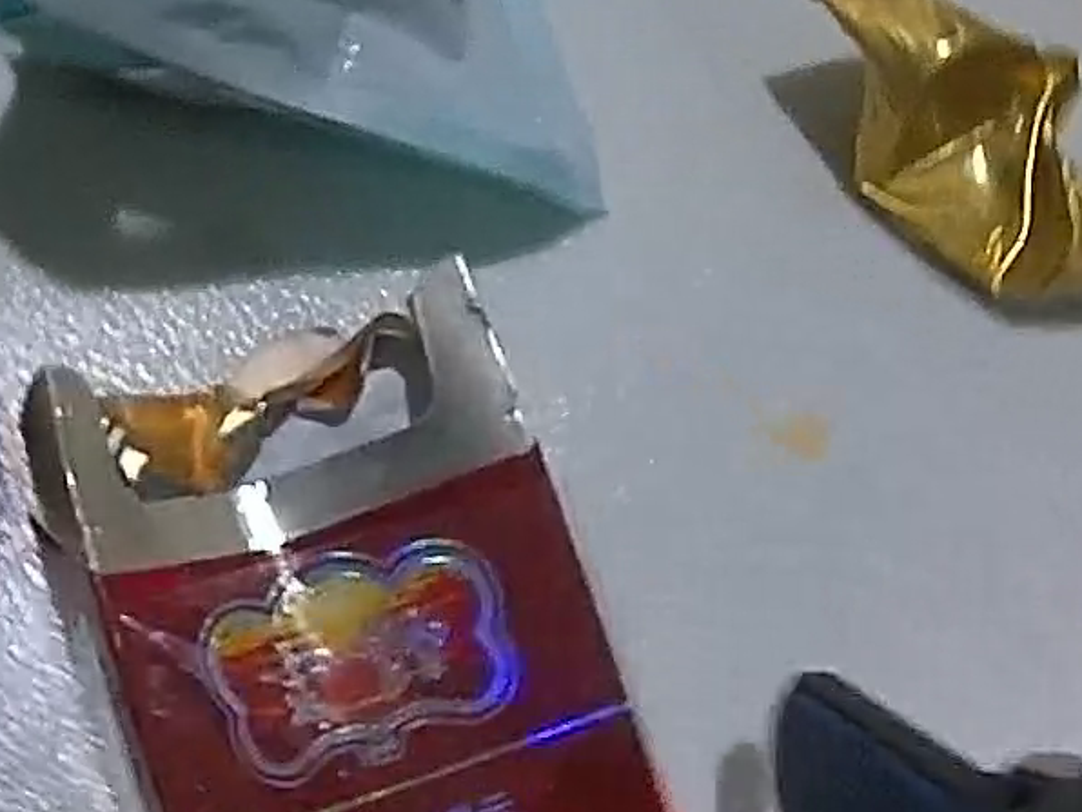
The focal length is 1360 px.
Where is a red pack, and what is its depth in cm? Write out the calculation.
Pixel: (387, 749)
Edges: (139, 765), (593, 601)
Size in pixels = √((593 - 139)² + (765 - 601)²) = 483 px
Actual size ≈ 5.2 cm
Depth = focal length · actual size / size in pixels = 1360 · 5.2 / 483 = 14.6 cm
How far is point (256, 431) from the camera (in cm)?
15.4
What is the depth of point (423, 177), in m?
0.19
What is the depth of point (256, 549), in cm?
14.6
